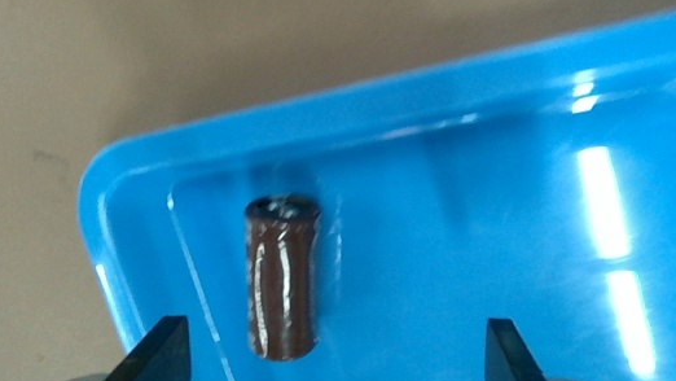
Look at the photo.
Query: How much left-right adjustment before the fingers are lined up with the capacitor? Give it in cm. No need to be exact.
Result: left by 2 cm
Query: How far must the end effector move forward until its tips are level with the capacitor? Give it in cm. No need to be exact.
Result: approximately 3 cm
